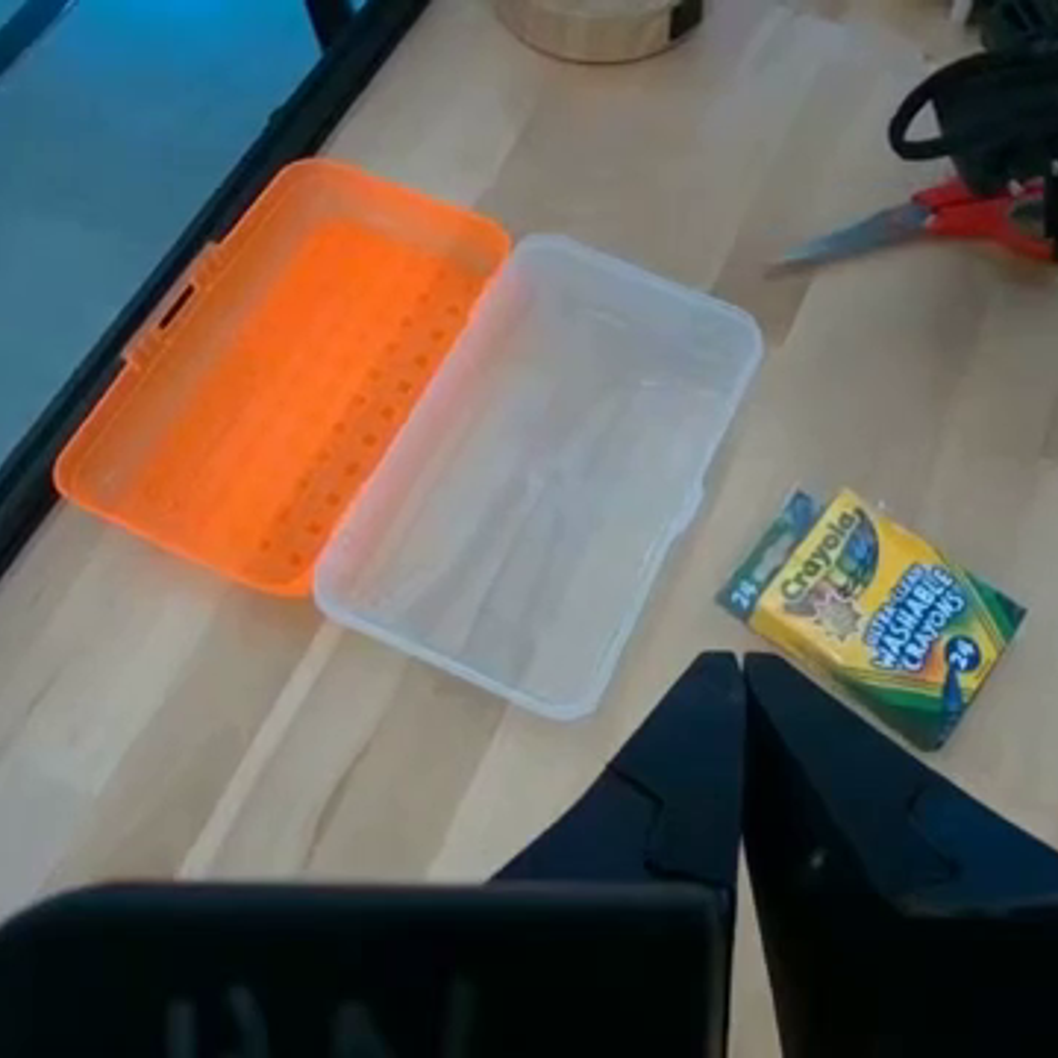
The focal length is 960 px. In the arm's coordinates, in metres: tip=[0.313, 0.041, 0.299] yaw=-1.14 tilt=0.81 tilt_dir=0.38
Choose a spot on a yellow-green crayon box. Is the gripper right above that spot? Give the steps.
Yellow-green crayon box: at (850, 592)
Going straight down, the gripper lands at: (640, 919)
Error right in the picture ≈ 0.089 m
Error up in the picture ≈ 0.131 m
Picture right, in the arm's axes = (cos(yaw), sin(yaw)) = (cos(-1.14), sin(-1.14)) = (0.418, -0.909)
Picture up, in the arm's axes = (-sin(yaw), cos(yaw)) = (0.909, 0.418)
Move = error right × picture right + error up × picture up = 0.089 × (0.418, -0.909) + 0.131 × (0.909, 0.418) = (0.156, -0.026) m
New position = tip + move = (0.313, 0.041) + (0.156, -0.026) = (0.469, 0.015) m
Length of the move = √(0.156² + (-0.026)²) = 0.158 m
Lined up (within 0.02 m)? 0.158 ≥ 0.02, so no
